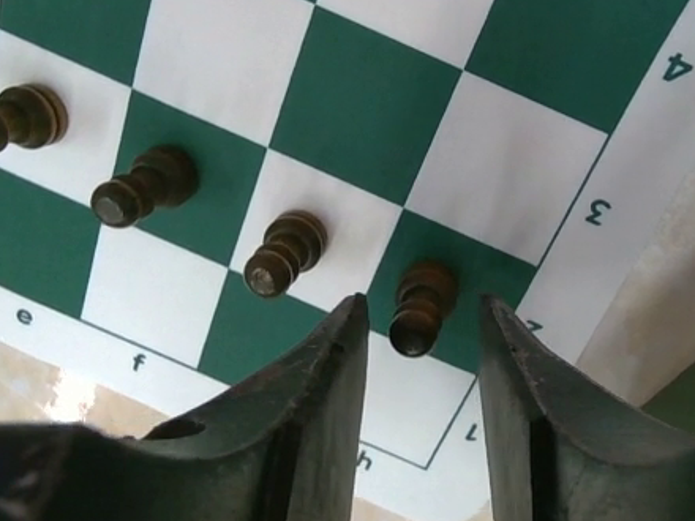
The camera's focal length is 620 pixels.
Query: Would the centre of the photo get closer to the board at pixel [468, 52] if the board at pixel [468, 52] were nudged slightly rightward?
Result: no
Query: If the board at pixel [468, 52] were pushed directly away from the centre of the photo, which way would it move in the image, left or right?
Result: right
